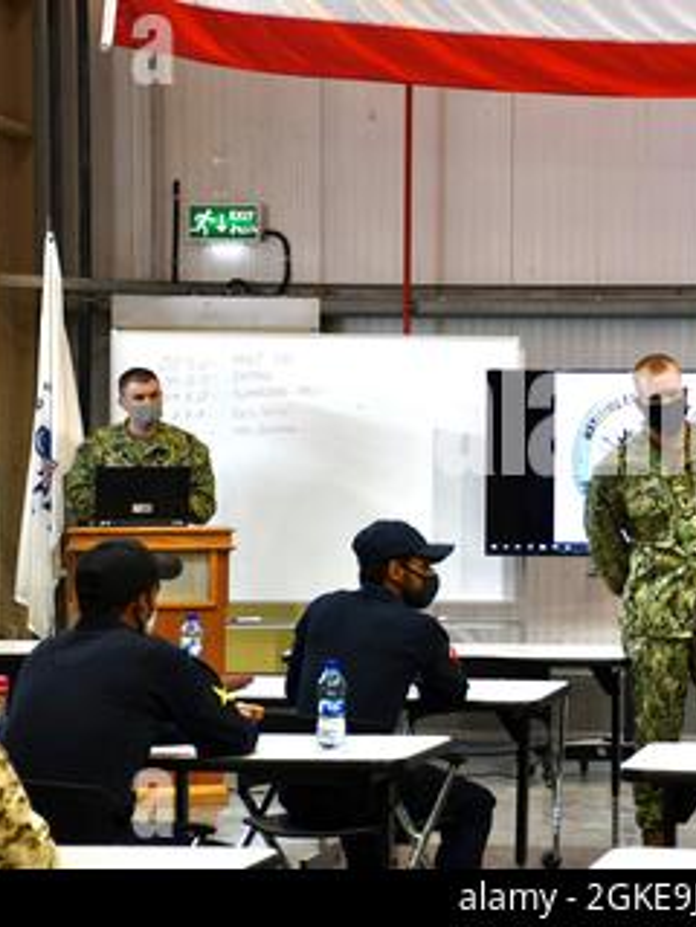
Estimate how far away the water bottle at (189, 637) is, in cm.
660.4
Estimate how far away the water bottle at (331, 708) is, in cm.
493.8
